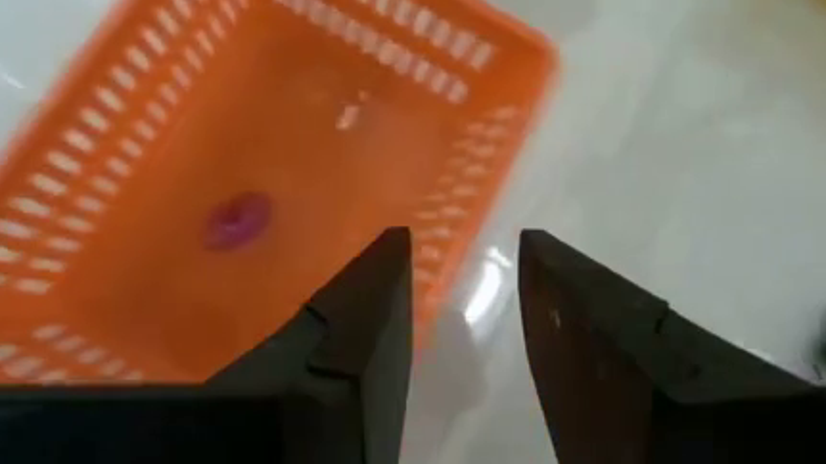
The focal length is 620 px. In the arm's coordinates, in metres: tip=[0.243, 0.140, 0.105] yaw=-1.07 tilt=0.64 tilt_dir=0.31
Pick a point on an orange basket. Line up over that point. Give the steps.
Orange basket: at (83, 209)
Going straight down, the gripper lands at: (422, 278)
Gap right in the image ~ -0.096 m
Gap up in the image ~ 0.019 m
Image right, in the arm's axes = (cos(yaw), sin(yaw)) = (cos(-1.07), sin(-1.07)) = (0.480, -0.877)
Image up, in the arm's axes = (-sin(yaw), cos(yaw)) = (0.877, 0.480)
Move = gap right * image right + gap up * image up = -0.096 * (0.480, -0.877) + 0.019 * (0.877, 0.480) = (-0.029, 0.093) m
Target = tip + move = (0.243, 0.140) + (-0.029, 0.093) = (0.214, 0.233) m
Distance to move = sqrt((-0.029)**2 + 0.093**2) = 0.097 m
Lined up before the move (within 0.02 m)? 0.097 >= 0.02, so no
